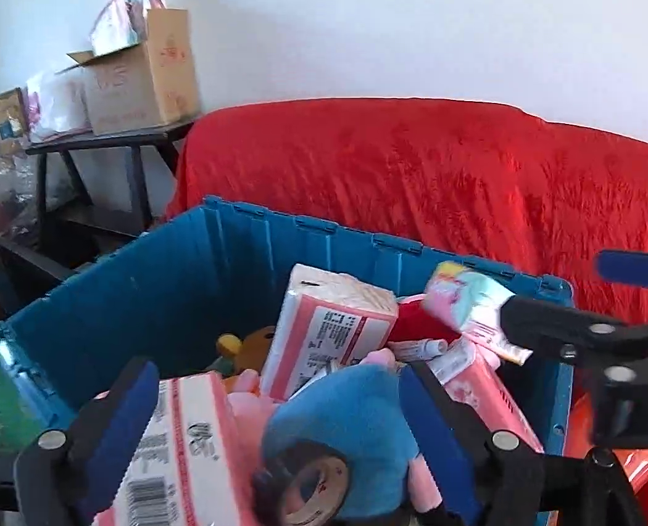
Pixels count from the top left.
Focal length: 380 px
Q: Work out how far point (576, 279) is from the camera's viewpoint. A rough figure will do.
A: 47 centimetres
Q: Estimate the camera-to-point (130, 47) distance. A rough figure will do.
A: 78 centimetres
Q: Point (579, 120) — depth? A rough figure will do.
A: 59 centimetres
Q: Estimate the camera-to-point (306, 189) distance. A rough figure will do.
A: 64 centimetres
